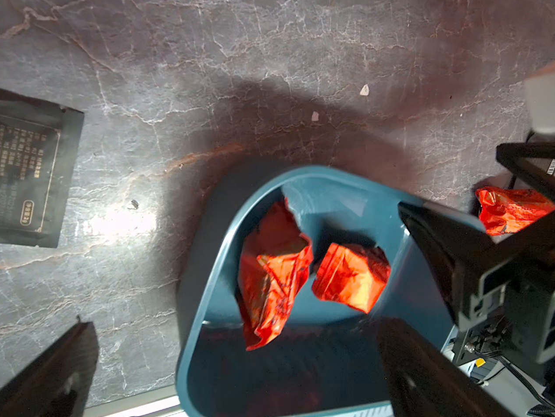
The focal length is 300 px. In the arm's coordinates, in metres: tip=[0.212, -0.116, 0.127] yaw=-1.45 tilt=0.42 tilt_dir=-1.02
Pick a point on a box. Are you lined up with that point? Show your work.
Box: pixel (199, 292)
Where the gripper would land: (172, 197)
Error right in the picture ≈ 0.002 m
Error up in the picture ≈ -0.028 m
Picture right, in the arm's axes = (cos(yaw), sin(yaw)) = (cos(-1.45), sin(-1.45)) = (0.121, -0.993)
Picture up, in the arm's axes = (-sin(yaw), cos(yaw)) = (0.993, 0.121)
Move = error right × picture right + error up × picture up = 0.002 × (0.121, -0.993) + (-0.028) × (0.993, 0.121) = (-0.028, -0.005) m
Goal = tip + move = (0.212, -0.116) + (-0.028, -0.005) = (0.184, -0.121) m
Distance to move = √((-0.028)² + (-0.005)²) = 0.028 m
Lined up (within 0.02 m)? 0.028 ≥ 0.02, so no
